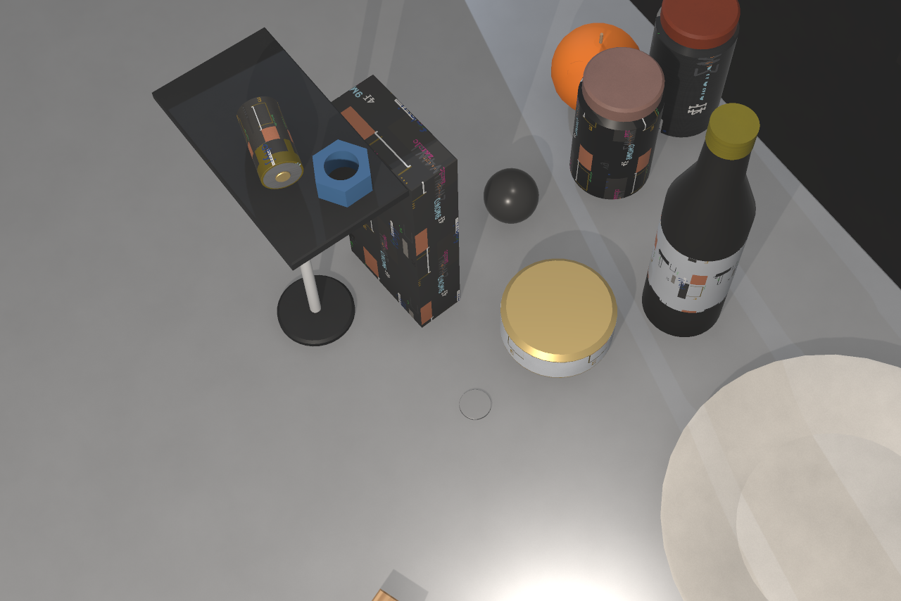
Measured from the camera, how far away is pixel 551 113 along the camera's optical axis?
109.0 centimetres

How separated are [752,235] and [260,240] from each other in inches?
15.05

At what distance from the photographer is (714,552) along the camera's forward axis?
0.907 meters

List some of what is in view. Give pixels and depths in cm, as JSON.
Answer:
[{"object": "ball", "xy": [511, 195], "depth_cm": 100.7}, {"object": "box", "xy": [420, 221], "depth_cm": 87.0}]

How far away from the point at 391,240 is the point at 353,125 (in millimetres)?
105

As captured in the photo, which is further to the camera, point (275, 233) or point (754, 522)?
point (754, 522)

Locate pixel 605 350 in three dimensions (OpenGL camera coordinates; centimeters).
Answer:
(11.3, -3.7, -97.5)

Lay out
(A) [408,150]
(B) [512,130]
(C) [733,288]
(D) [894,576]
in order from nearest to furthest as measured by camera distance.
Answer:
(A) [408,150] < (D) [894,576] < (C) [733,288] < (B) [512,130]

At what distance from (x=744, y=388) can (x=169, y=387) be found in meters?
0.417

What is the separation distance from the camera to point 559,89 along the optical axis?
1.059 metres

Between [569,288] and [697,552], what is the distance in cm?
21.0

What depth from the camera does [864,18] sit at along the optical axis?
134.5 cm

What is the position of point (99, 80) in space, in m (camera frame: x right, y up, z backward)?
(-0.292, 0.183, -1.112)

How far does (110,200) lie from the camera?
1057mm

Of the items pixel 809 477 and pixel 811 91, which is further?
pixel 811 91

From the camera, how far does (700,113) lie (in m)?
1.044

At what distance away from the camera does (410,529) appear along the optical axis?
92.8 centimetres

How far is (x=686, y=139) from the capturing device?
3.529ft
